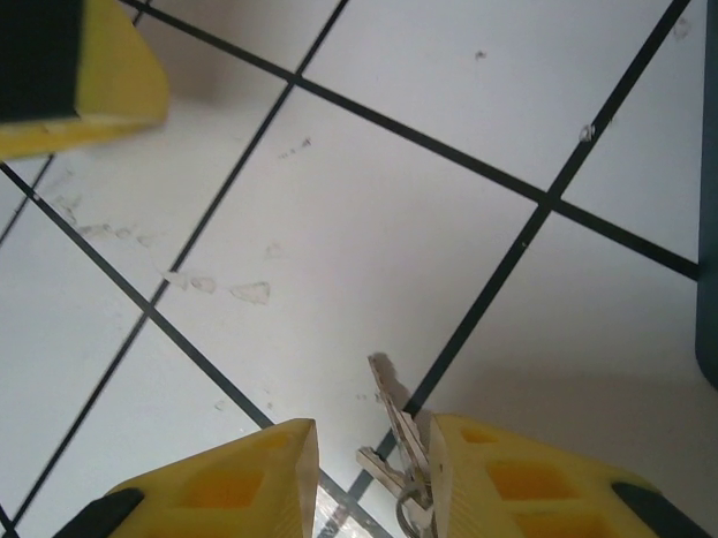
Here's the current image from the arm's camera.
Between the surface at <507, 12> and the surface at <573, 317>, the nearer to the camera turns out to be the surface at <573, 317>.
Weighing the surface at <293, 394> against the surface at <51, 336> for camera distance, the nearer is the surface at <293, 394>.
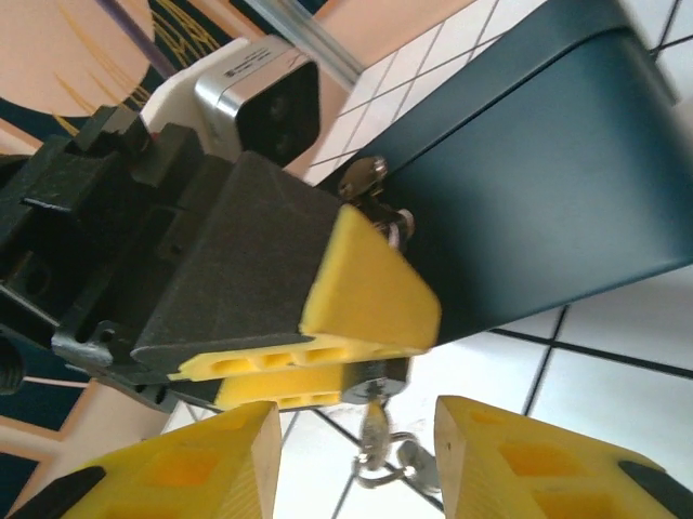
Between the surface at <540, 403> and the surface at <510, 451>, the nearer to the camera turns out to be the surface at <510, 451>.
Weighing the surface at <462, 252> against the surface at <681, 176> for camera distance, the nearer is the surface at <681, 176>.
